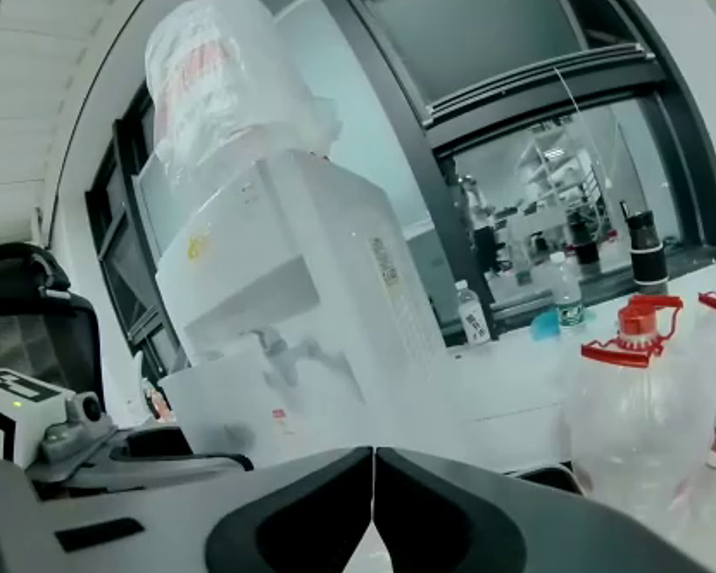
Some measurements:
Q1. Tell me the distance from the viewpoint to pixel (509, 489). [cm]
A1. 5.4

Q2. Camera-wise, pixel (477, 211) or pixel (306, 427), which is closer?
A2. pixel (306, 427)

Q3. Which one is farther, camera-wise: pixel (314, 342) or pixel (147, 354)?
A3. pixel (147, 354)

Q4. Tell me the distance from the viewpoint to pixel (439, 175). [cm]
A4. 73.4

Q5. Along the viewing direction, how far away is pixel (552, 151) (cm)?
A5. 77.2

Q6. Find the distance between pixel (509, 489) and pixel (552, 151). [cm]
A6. 113.7

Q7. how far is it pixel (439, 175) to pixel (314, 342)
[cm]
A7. 67.0

